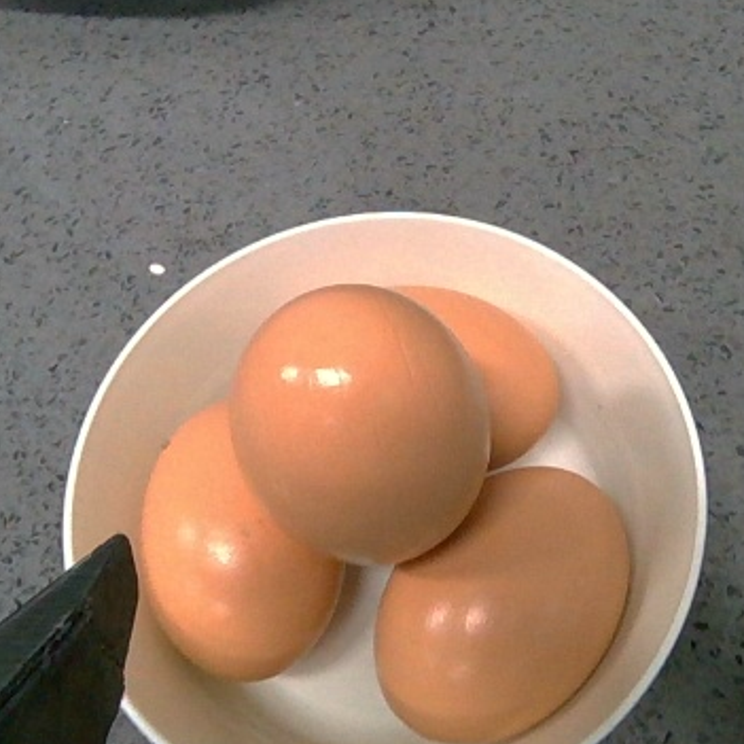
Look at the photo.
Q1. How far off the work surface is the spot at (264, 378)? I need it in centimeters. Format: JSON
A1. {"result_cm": 8}

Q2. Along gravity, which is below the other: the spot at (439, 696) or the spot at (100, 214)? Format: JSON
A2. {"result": "spot at (100, 214)"}

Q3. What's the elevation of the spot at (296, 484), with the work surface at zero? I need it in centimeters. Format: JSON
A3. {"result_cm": 7}

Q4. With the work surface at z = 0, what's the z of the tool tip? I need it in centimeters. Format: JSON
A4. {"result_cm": 9}

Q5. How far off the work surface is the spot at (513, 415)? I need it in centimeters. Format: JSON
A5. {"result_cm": 3}

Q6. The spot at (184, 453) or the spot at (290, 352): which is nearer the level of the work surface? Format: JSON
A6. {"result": "spot at (184, 453)"}

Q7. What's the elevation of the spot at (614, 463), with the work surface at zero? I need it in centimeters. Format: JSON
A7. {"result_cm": 3}

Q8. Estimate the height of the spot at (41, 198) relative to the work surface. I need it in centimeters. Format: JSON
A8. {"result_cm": 0}

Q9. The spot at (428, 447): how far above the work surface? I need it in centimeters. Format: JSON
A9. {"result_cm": 7}

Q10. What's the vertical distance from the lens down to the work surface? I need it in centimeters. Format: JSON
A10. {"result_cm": 19}

